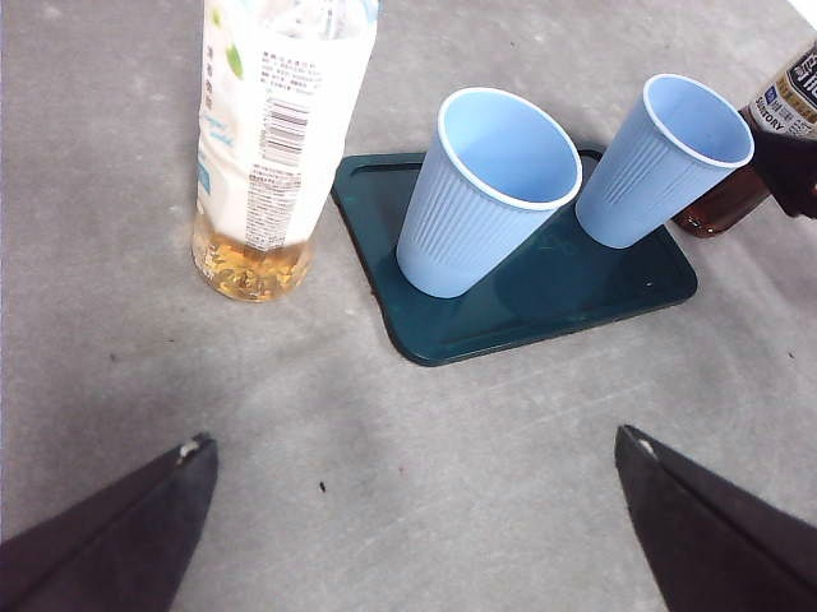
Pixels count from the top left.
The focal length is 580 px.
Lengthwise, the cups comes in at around 12.1 cm.
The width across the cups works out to 7.5 cm.
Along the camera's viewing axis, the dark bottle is 48.9 cm out.
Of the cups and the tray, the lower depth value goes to the cups.
